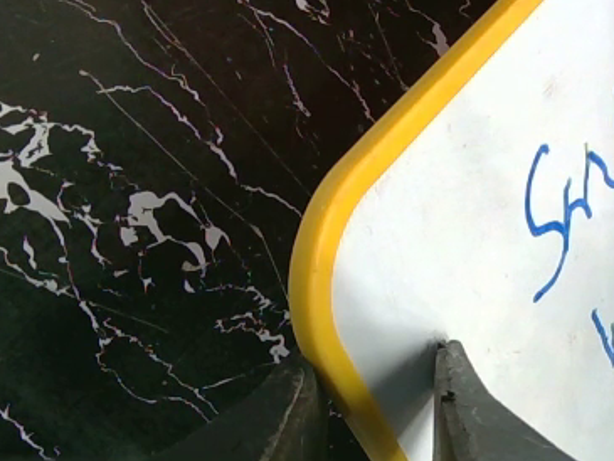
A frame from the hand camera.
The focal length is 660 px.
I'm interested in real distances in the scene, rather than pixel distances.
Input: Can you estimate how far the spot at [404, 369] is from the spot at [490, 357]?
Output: around 3.6 cm
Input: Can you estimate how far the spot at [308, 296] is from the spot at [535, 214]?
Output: around 7.8 cm
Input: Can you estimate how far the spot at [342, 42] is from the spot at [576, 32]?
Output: around 18.8 cm
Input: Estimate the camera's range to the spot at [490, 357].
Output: around 15.8 cm
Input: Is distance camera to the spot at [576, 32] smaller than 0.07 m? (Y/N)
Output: N
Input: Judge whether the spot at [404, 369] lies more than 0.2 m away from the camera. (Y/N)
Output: N
